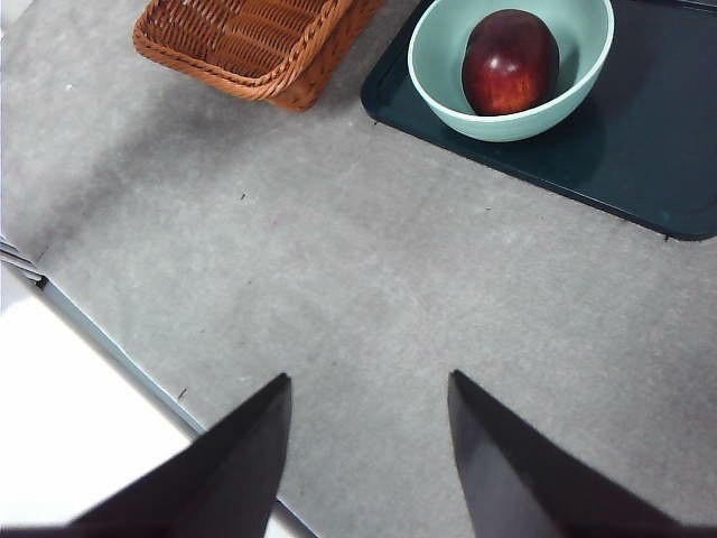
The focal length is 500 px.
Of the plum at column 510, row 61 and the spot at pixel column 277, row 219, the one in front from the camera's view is the plum at column 510, row 61.
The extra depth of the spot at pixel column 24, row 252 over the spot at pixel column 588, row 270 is 18.0cm.
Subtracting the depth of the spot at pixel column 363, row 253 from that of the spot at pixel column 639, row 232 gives -5.7cm.
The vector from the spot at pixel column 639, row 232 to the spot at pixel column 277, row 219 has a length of 24.7cm.
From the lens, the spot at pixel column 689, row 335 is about 26.8cm away.
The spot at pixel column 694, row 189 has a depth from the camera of 29.0cm.
